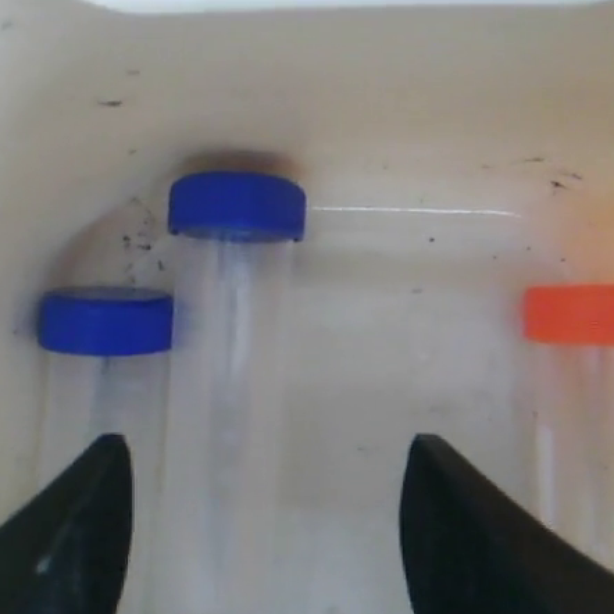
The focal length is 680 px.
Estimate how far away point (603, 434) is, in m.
0.178
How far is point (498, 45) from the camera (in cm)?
11.1
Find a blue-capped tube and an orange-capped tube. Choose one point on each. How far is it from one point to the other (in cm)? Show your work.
Blue-capped tube: pixel (236, 206), depth ≈ 15.6 cm
Orange-capped tube: pixel (607, 316), depth ≈ 16.0 cm
Gap across the image ≈ 9.0 cm
Depth gap = 16.0 - 15.6 = 0.4 cm
Straight-line distance = sqrt(gap across the image^2 + depth gap^2) = sqrt(9.0^2 + 0.4^2) = 9.0 cm
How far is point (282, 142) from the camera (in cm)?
16.0
